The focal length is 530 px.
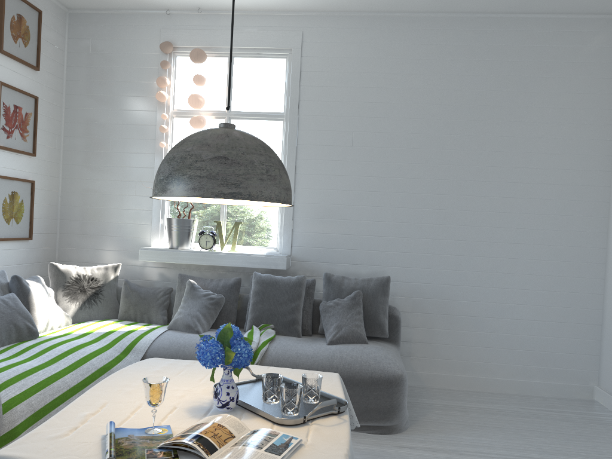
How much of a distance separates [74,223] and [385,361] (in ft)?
11.8

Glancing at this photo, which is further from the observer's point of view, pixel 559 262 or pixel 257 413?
pixel 559 262

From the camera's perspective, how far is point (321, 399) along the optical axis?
2.42m

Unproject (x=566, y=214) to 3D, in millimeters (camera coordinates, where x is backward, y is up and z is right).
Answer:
(-5125, 240, 2517)

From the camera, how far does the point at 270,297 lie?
4788 mm

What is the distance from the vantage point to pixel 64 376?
11.2ft

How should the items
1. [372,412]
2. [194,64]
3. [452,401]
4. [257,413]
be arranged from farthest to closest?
[194,64] → [452,401] → [372,412] → [257,413]

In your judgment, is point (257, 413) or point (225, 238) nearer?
point (257, 413)

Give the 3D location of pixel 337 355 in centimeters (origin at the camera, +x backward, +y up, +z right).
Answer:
(-417, -92, 25)

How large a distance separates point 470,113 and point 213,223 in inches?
111

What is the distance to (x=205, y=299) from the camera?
4825 mm

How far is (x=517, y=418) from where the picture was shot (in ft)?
14.6

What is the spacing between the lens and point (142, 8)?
5.47 meters

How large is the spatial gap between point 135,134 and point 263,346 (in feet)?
9.10

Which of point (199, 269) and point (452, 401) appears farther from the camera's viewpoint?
point (199, 269)

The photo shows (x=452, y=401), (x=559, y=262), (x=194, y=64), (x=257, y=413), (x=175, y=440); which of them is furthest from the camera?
(x=194, y=64)

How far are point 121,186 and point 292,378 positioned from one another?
143 inches

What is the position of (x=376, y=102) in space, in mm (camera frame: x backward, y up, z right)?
(-5297, 1366, 708)

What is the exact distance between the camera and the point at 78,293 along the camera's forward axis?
16.1 ft

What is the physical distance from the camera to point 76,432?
193cm

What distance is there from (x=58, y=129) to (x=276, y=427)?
467 cm

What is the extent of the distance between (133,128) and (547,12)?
14.0 ft

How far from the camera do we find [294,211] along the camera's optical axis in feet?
17.7
